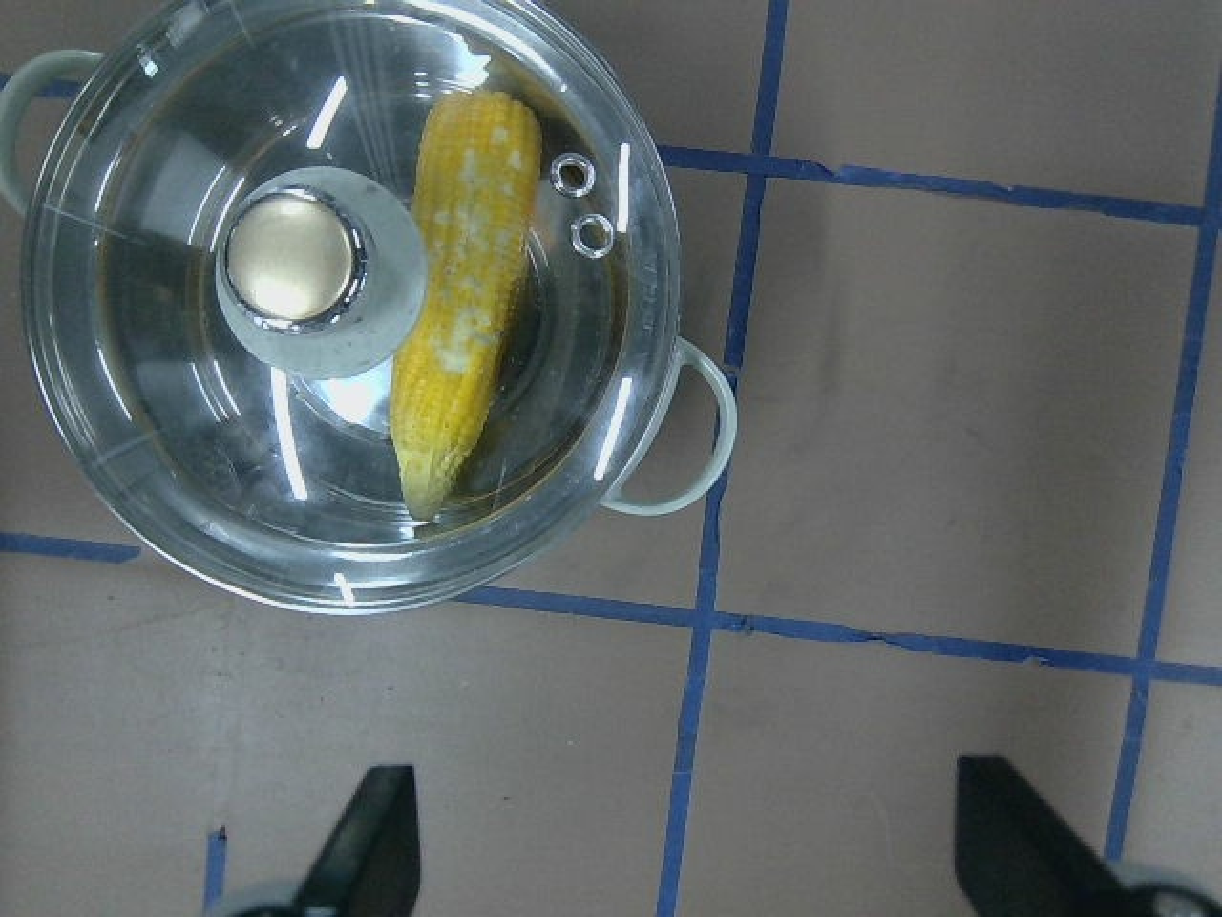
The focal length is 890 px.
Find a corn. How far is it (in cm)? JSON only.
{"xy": [478, 170], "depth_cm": 36.2}
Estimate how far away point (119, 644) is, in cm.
47.4
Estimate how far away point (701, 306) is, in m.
0.459
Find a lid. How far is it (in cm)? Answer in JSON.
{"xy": [226, 266], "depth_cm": 27.1}
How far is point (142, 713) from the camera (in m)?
0.477
